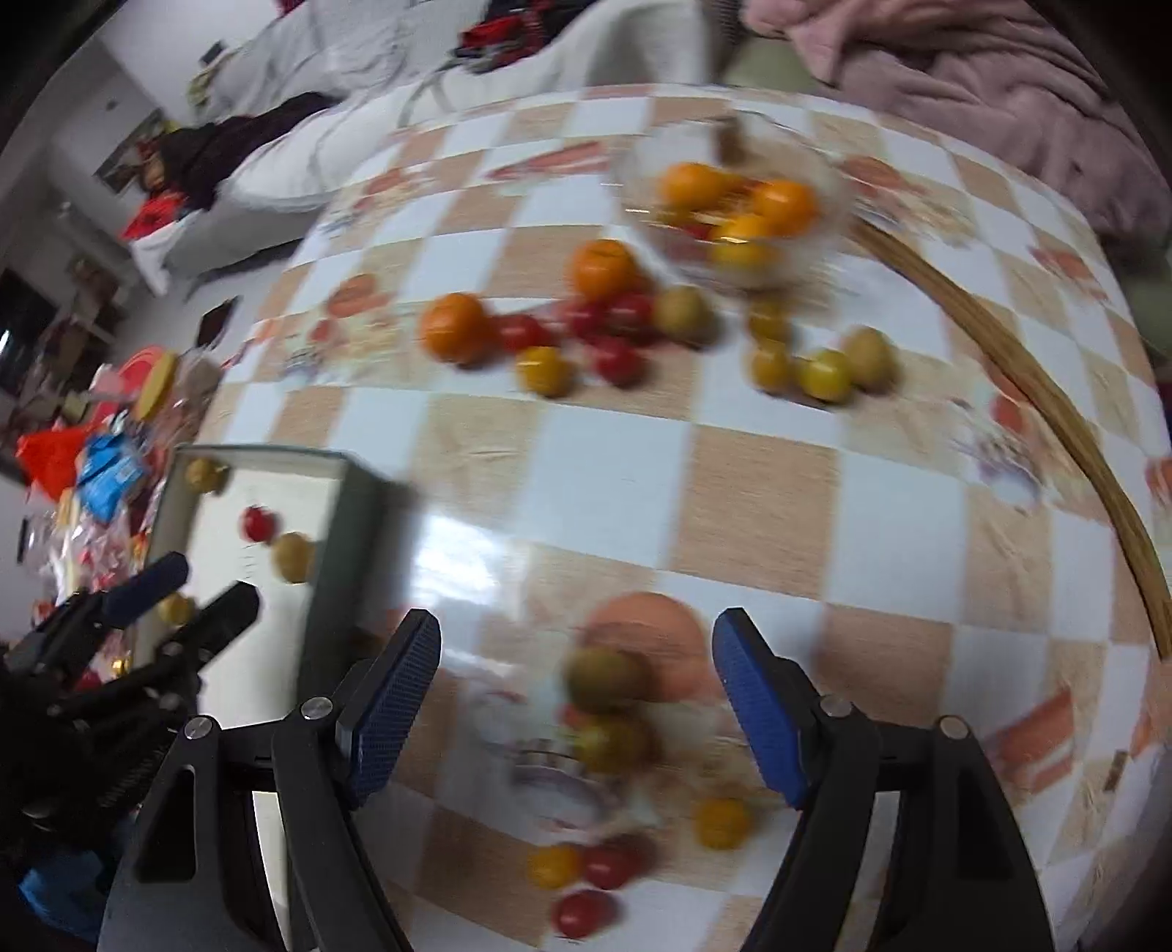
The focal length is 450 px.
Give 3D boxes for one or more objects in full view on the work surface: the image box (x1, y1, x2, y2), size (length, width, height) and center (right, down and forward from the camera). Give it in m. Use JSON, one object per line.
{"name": "yellow cherry tomato", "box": [694, 797, 752, 850], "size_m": [0.020, 0.019, 0.018], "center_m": [0.051, 0.123, 0.122]}
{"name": "yellow cherry tomato", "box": [710, 213, 777, 272], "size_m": [0.036, 0.029, 0.049], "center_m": [0.072, -0.104, 0.184]}
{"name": "yellow cherry tomato", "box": [797, 349, 852, 404], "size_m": [0.022, 0.019, 0.018], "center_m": [0.101, -0.041, 0.171]}
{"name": "yellow cherry tomato", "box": [749, 341, 791, 395], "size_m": [0.018, 0.016, 0.017], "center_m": [0.079, -0.045, 0.178]}
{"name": "yellow cherry tomato", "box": [746, 294, 790, 343], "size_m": [0.039, 0.017, 0.019], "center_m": [0.083, -0.076, 0.187]}
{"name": "yellow cherry tomato", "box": [516, 346, 574, 398], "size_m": [0.022, 0.017, 0.018], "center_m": [-0.018, -0.046, 0.200]}

